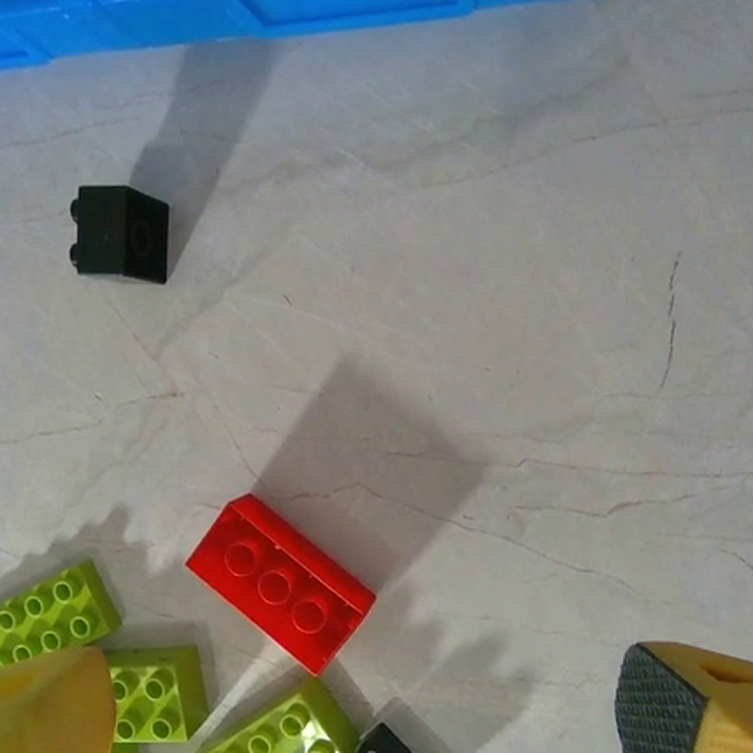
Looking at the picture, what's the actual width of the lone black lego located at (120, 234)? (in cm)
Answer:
~3.6 centimetres
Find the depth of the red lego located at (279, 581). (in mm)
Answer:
~251 millimetres
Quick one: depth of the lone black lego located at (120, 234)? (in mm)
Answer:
~243 millimetres
